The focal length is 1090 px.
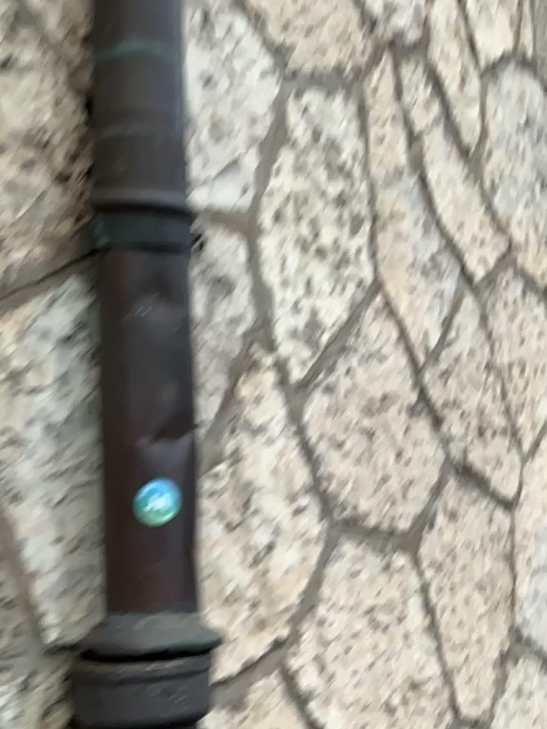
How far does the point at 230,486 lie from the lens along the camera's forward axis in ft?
4.57

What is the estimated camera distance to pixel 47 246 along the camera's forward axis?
3.84 ft

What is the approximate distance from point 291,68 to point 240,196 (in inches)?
9.7

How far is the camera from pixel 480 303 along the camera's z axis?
6.73ft

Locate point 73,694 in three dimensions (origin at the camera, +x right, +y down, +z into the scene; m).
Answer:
(-0.20, 0.34, 1.10)

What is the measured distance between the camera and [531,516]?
2.20m

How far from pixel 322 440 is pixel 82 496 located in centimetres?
50

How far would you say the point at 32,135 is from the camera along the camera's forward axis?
115 cm

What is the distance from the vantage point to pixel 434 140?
76.3 inches

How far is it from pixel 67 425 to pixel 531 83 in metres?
1.58

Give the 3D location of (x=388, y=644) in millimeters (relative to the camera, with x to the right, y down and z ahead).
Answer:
(180, 439, 1689)

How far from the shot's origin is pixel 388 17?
184 centimetres

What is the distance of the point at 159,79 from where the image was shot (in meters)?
1.16

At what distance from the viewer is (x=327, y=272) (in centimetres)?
161

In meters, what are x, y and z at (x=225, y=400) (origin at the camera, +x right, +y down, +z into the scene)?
(-0.06, 0.05, 1.40)
